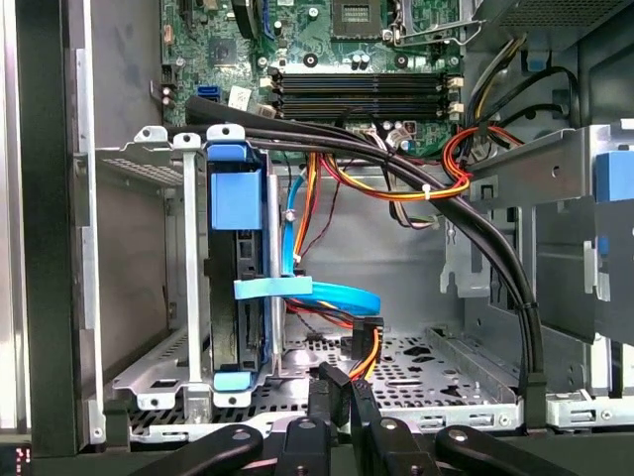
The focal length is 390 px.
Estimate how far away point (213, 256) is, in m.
0.183
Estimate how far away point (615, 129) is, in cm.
17.9
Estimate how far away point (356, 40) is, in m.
0.317
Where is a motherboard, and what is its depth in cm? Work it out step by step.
Location: (302, 59)
Opposite edges: (162, 77), (456, 77)
Size in pixels = 456 - 162 = 294 px
True size: about 23.2 cm
Distance = focal length * true size / size in pixels = 390 * 23.2 / 294 = 30.8 cm
